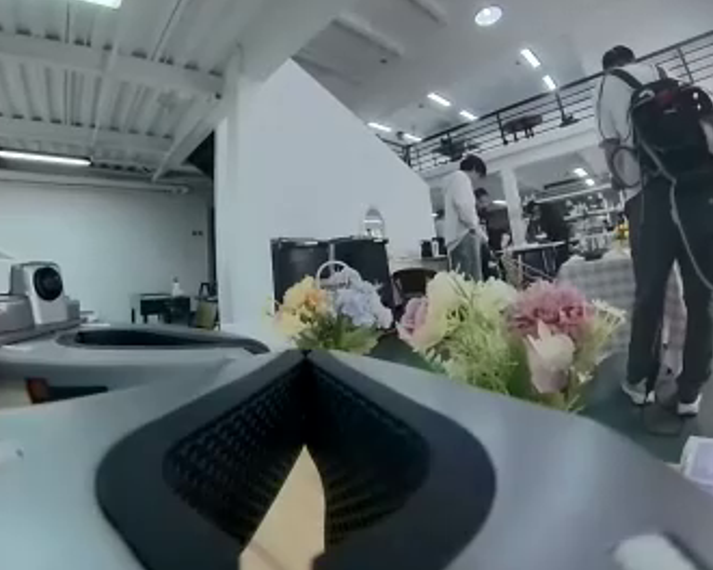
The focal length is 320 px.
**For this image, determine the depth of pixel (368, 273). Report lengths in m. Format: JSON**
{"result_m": 3.172}

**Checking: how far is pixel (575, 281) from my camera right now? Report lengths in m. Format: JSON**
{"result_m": 1.709}

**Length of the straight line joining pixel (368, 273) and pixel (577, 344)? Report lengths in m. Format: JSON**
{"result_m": 2.963}

